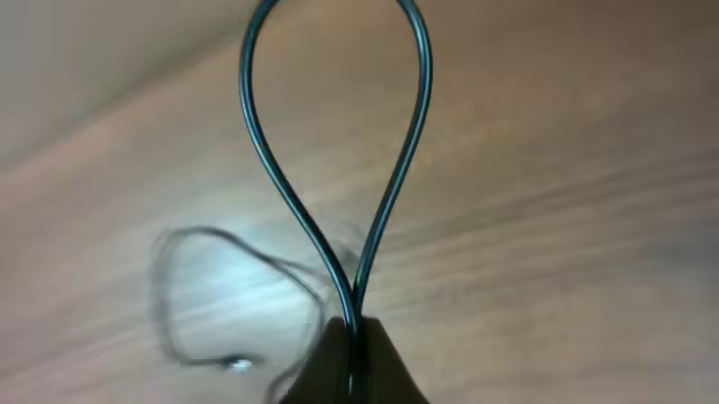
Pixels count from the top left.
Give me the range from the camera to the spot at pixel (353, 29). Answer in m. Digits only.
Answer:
0.264
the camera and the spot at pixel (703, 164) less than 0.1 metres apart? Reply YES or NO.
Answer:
NO
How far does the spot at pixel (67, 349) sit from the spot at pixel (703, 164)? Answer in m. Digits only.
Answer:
0.504
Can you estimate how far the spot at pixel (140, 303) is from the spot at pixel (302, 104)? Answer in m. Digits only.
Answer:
0.222
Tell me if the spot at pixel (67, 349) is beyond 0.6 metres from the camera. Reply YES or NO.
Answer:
NO
